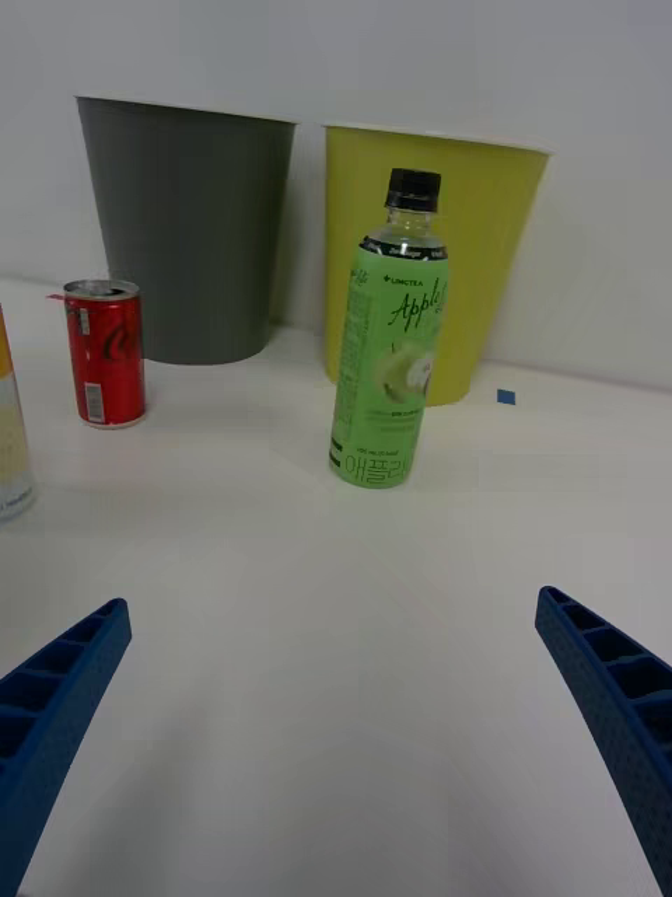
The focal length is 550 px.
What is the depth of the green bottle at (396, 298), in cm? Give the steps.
True size ≈ 20.5 cm
Edge pixels: (374, 486), (412, 170)
Size in pixels = √((412 - 374)² + (486 - 170)²) = 318 px
Distance = focal length × true size / size in pixels = 550 × 20.5 / 318 = 35.5 cm
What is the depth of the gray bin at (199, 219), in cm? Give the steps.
True size ≈ 22.6 cm
Edge pixels: (155, 359), (186, 110)
Size in pixels = √((186 - 155)² + (359 - 110)²) = 251 px
Distance = focal length × true size / size in pixels = 550 × 22.6 / 251 = 49.5 cm
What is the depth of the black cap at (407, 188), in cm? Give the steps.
True size ≈ 2.8 cm
Edge pixels: (389, 185), (436, 193)
Size in pixels = √((436 - 389)² + (193 - 185)²) = 48 px
Distance = focal length × true size / size in pixels = 550 × 2.8 / 48 = 32.1 cm
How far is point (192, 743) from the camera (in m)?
0.222
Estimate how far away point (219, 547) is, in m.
0.327
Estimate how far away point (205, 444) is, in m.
0.429
